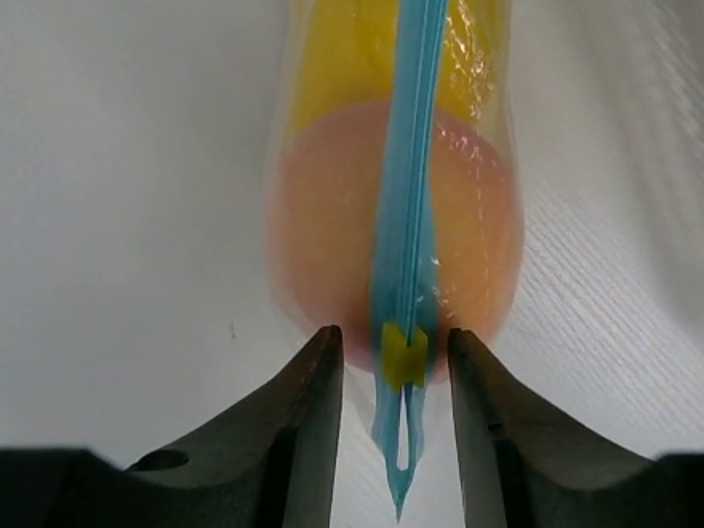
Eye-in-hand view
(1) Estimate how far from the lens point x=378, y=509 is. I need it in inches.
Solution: Looking through the camera, point x=378, y=509 is about 11.8 inches away.
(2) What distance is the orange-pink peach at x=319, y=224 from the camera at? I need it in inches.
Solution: The range from the camera to the orange-pink peach at x=319, y=224 is 6.0 inches.
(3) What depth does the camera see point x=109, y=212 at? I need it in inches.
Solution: Point x=109, y=212 is at a depth of 11.8 inches.
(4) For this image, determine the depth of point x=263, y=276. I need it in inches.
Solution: Along the camera's viewing axis, point x=263, y=276 is 11.6 inches out.
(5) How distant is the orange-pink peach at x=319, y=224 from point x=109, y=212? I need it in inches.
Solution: The estimated distance from the orange-pink peach at x=319, y=224 to point x=109, y=212 is 7.1 inches.
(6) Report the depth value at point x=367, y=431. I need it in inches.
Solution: Point x=367, y=431 sits 11.7 inches from the camera.
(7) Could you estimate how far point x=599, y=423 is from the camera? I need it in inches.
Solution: Along the camera's viewing axis, point x=599, y=423 is 11.2 inches out.
